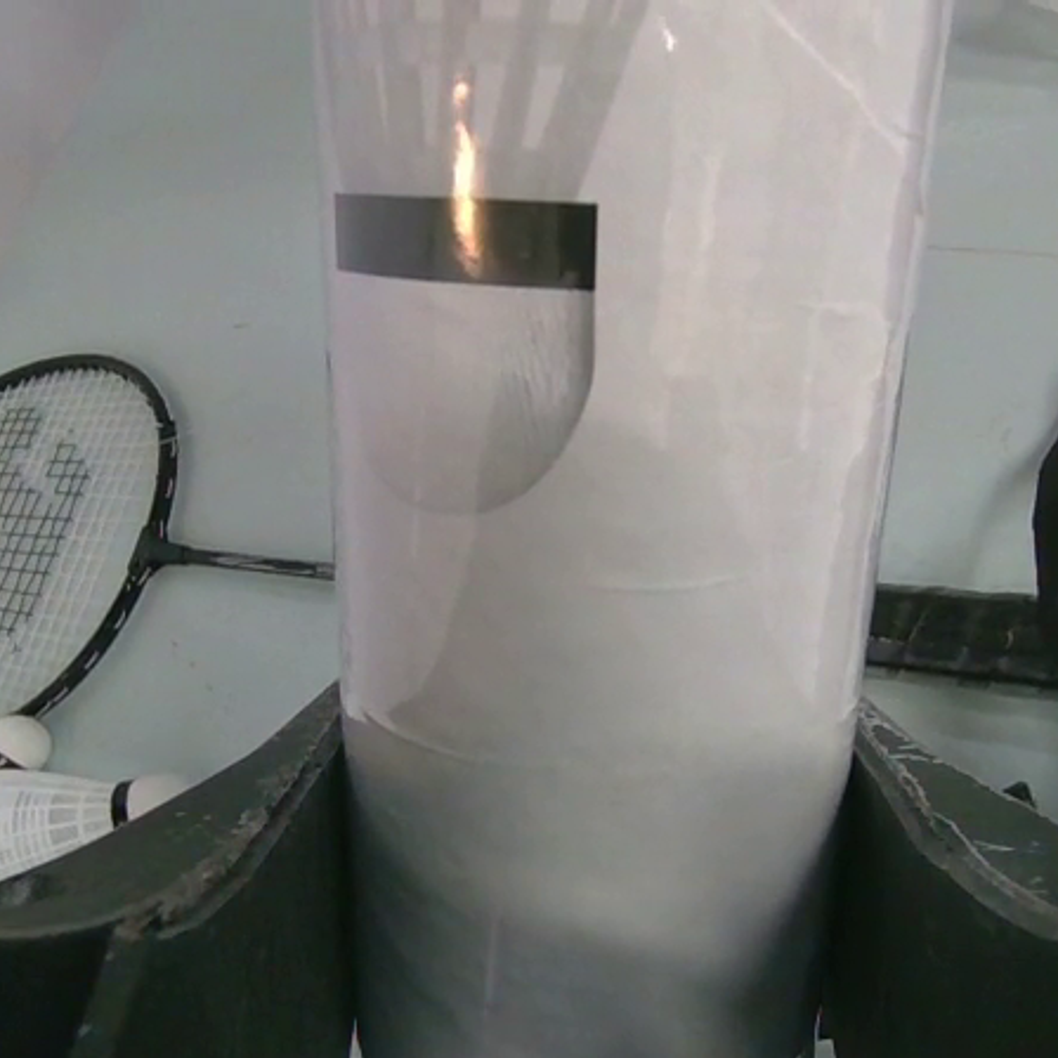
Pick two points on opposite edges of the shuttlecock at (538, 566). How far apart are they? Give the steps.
Real size ≈ 5.1 cm
Endpoints: (336, 566), (874, 566)
Apparent size = 874 - 336 = 538 px
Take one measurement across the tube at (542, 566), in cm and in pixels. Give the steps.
Real size ≈ 5.1 cm
Endpoints: (338, 566), (874, 566)
Apparent size = 874 - 338 = 536 px
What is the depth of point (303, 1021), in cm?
9.0
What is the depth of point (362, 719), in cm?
9.9
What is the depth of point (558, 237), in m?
0.075
